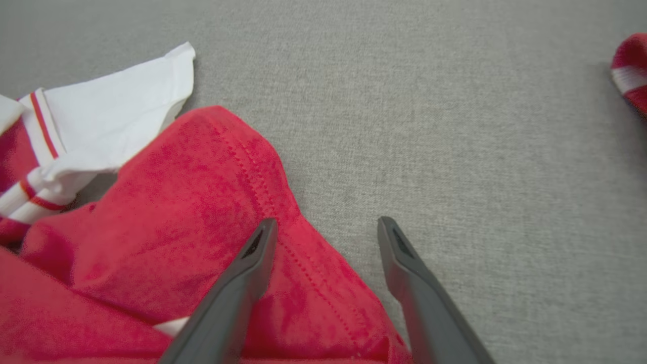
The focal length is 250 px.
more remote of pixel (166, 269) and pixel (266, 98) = Pixel (266, 98)
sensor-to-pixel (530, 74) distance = 5.8 inches
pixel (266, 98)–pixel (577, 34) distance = 8.8 inches
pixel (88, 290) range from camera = 3.6 inches
